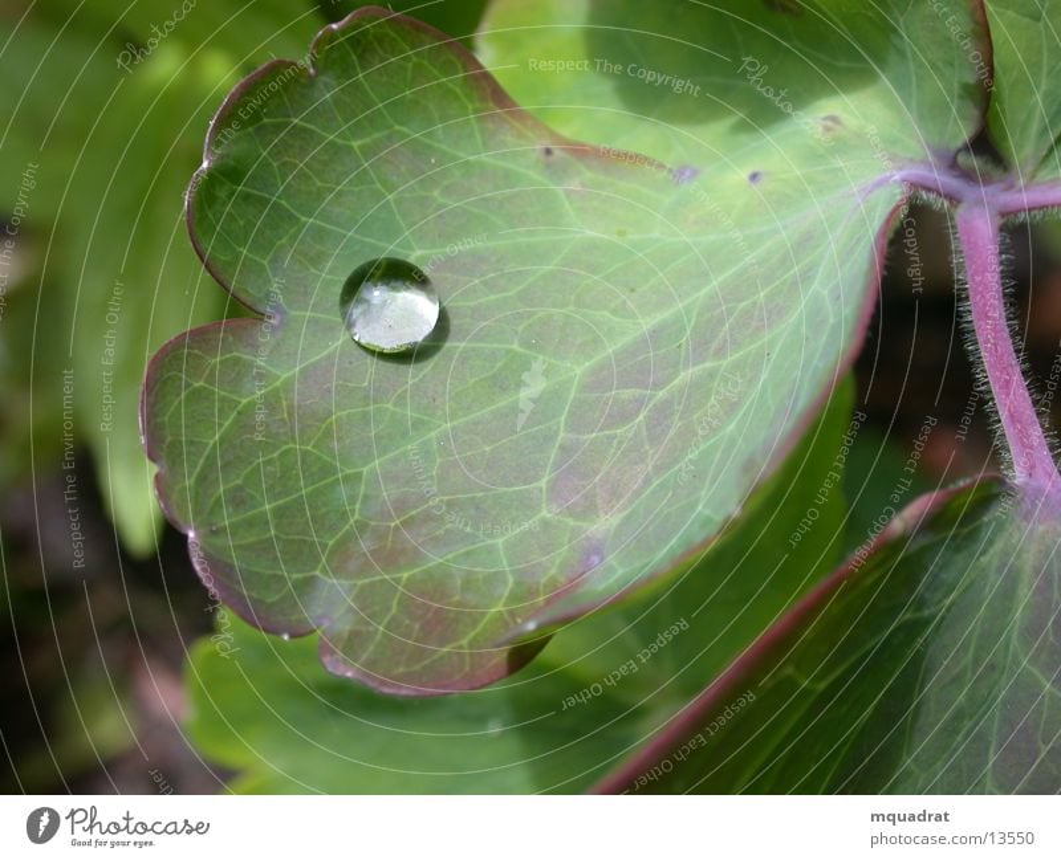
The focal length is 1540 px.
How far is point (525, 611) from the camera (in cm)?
6.9
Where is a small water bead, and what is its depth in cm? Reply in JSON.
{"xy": [389, 305], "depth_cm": 6.8}
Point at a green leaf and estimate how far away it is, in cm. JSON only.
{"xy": [547, 698], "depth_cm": 7.2}
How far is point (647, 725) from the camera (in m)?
0.072
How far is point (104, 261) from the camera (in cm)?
7.3
